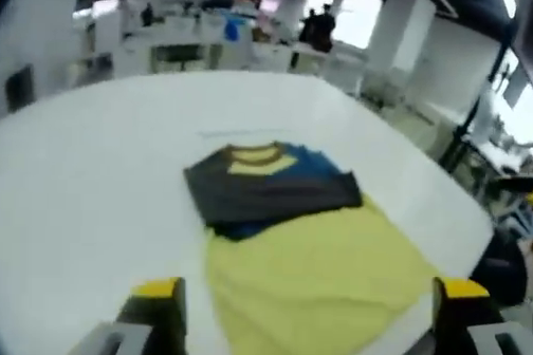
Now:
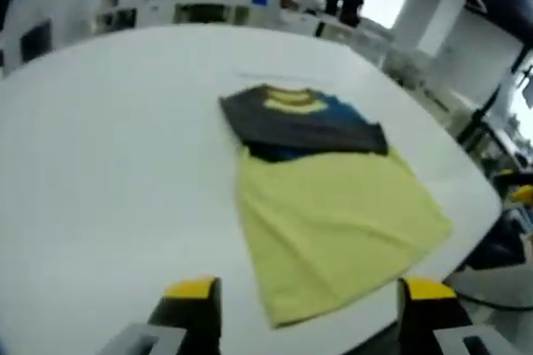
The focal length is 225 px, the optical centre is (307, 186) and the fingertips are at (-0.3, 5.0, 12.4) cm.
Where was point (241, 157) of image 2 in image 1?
[207, 238]
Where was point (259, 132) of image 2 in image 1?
[223, 209]
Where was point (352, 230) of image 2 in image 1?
[325, 302]
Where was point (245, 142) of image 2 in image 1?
[210, 223]
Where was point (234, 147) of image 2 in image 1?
[200, 226]
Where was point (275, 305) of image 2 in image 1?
out of view
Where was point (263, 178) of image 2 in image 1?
[230, 260]
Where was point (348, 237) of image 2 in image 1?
[320, 310]
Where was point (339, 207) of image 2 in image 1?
[310, 279]
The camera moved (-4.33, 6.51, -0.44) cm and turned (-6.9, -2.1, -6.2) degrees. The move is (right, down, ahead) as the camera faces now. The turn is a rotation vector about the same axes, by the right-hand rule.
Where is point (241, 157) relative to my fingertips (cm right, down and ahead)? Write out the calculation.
Same point in image 1: (207, 238)
Lens distortion: too large to triangulate
Depth: about 30.6 cm
Right of the camera: about -9.3 cm
Down from the camera: about -4.0 cm
Offset = (right, down, depth) - fingertips = (-9.3, -4.0, 30.6) - (-0.3, 5.0, 12.4) = (-9.0, -9.0, 18.2) cm
Between the fingers? no
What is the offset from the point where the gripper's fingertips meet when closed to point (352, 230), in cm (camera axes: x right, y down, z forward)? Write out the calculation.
Same point in image 1: (325, 302)
Lens distortion: too large to triangulate
Depth: about 29.3 cm
Right of the camera: about 6.0 cm
Down from the camera: about 6.0 cm
Offset = (right, down, depth) - fingertips = (6.0, 6.0, 29.3) - (-0.3, 5.0, 12.4) = (6.3, 1.0, 16.9) cm
Between the fingers? no
